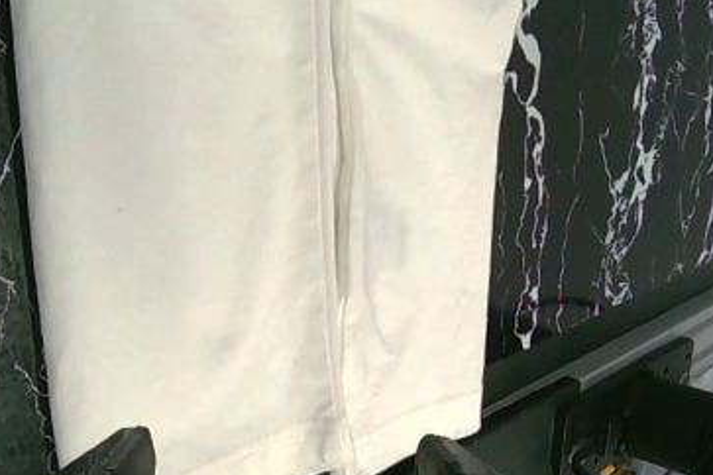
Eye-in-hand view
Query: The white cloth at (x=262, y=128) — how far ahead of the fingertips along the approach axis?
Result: The forward distance from the fingertips along the gripper's axis to the white cloth at (x=262, y=128) is 17.1 cm.
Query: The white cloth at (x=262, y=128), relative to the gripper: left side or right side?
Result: In the photo, the white cloth at (x=262, y=128) is found to the left of the gripper.
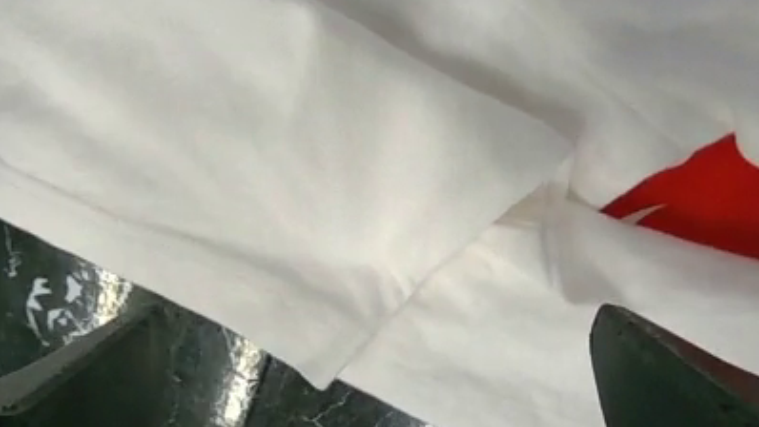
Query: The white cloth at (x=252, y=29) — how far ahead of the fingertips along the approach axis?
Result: The forward distance from the fingertips along the gripper's axis to the white cloth at (x=252, y=29) is 8.9 cm.
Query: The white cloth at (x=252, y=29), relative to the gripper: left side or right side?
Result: In the photo, the white cloth at (x=252, y=29) is found to the left of the gripper.
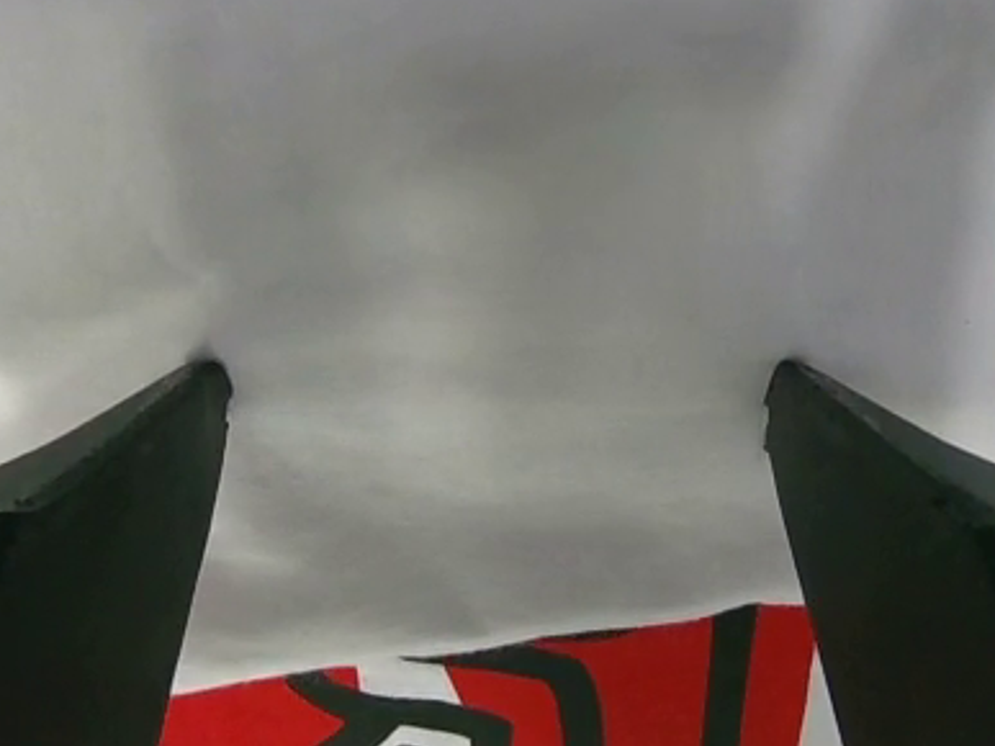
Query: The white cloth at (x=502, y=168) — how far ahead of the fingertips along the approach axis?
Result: The forward distance from the fingertips along the gripper's axis to the white cloth at (x=502, y=168) is 1.4 cm.
